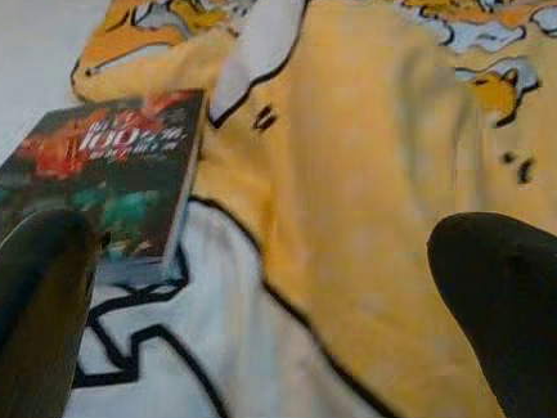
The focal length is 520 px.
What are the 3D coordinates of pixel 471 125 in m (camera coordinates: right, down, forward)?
(0.097, -0.043, 0.276)

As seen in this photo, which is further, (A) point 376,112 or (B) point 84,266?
(A) point 376,112

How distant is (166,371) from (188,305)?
0.031m

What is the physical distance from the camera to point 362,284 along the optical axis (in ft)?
0.731

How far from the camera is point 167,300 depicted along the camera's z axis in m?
0.252

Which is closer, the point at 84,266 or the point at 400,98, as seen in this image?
the point at 84,266

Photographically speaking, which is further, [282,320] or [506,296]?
[282,320]

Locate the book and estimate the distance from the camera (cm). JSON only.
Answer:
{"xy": [82, 183], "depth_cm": 31.8}

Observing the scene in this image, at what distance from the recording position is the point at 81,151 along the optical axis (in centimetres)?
35.5

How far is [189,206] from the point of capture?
0.297m

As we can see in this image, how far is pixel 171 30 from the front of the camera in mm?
615

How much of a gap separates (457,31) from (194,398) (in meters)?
0.554

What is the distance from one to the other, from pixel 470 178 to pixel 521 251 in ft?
0.590

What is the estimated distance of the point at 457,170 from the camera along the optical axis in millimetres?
250

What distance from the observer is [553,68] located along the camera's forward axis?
0.505 m

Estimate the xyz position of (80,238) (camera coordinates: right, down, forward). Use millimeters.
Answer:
(-35, 5, 90)

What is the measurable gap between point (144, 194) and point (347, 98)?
12.6 centimetres

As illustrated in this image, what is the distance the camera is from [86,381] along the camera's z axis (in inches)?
9.16
